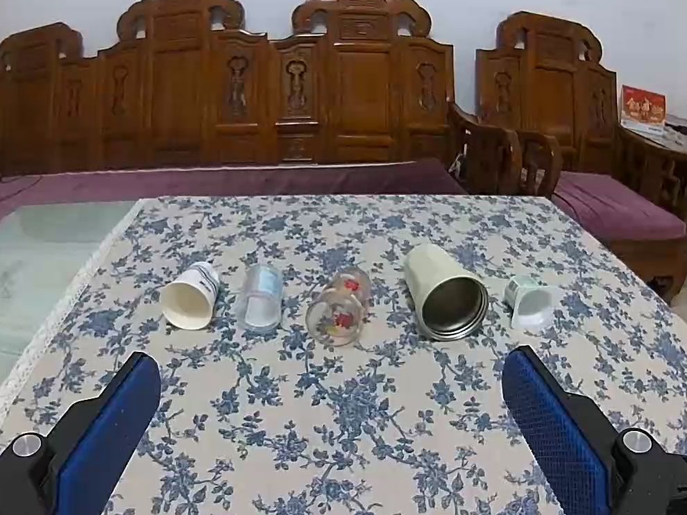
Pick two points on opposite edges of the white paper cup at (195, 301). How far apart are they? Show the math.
Actual span ~ 6.8 cm
Edge pixels: (177, 278), (210, 320)
Span in pixels = sqrt((210 - 177)**2 + (320 - 278)**2) = 53 px
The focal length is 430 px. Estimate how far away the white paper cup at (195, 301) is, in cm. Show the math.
Distance from the camera = focal length * actual span / span in pixels = 430 * 6.8 / 53 = 55.2 cm
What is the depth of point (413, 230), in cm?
81.0
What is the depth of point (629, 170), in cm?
149.8
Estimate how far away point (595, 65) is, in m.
1.517
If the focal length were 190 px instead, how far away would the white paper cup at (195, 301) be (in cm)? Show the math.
Distance from the camera = focal length * actual span / span in pixels = 190 * 6.8 / 53 = 24.4 cm
